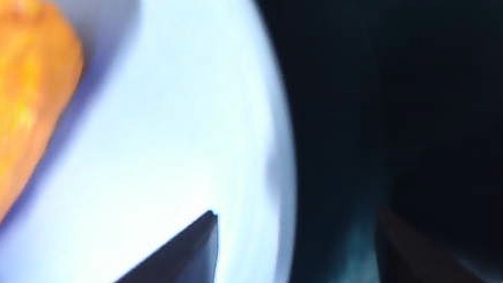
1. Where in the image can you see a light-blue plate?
(x=188, y=91)
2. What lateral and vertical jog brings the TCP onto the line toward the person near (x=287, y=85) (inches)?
Not in frame
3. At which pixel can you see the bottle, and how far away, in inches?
No bottle in this image
